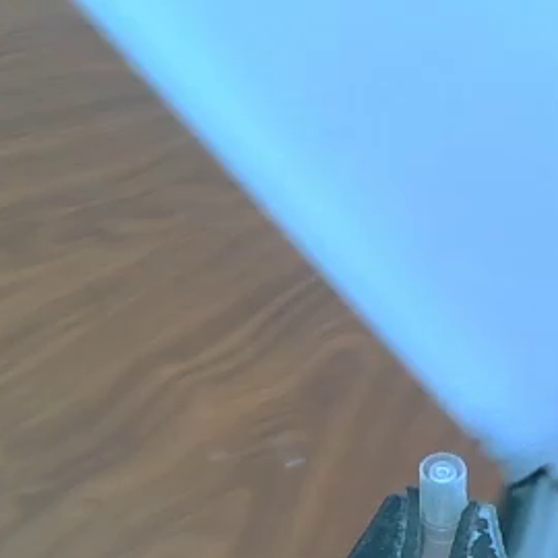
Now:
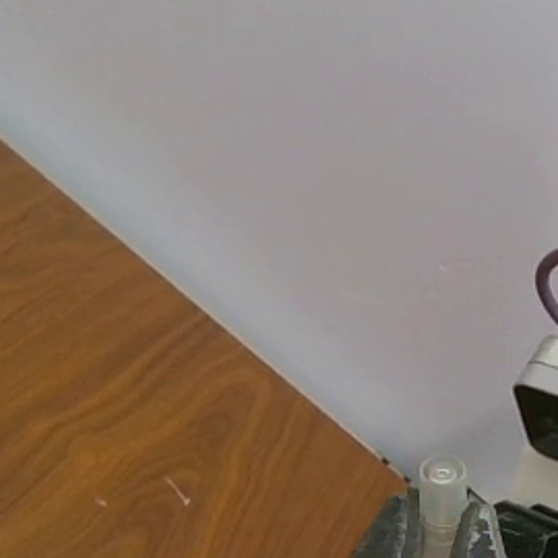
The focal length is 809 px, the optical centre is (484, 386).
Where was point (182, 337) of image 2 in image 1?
[300, 296]
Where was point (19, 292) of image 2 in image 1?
[155, 235]
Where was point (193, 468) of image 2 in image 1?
[301, 429]
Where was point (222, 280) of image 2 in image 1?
[340, 241]
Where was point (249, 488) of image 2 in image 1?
[351, 456]
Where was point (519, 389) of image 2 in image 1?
moved
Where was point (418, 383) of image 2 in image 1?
[522, 368]
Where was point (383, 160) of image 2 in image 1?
[519, 139]
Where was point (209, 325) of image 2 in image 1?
[325, 286]
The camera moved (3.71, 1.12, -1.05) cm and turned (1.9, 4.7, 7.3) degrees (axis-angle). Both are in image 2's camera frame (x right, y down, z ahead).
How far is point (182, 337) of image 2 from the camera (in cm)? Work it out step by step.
In image 1: (300, 296)
Lens distortion: small
Without the rotation = (300, 296) rotated by (-1.9, -4.7, -7.3) degrees = (221, 350)
Parallax in x = 221 - 182 = 39 px
Pixels from centre = 221 - 484 = -263 px
Depth = (focal length · move right - pixels from centre · move ahead) / parallax = (809 · 3.71 - (-263) · (-1.05)) / 39 = (3001.39 - 276.15) / 39 = 2725.24 / 39 = 69.9 cm
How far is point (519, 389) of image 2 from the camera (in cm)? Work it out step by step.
In image 1: it moved, so can't triangulate
Depth by eye ≈ 25.2 cm
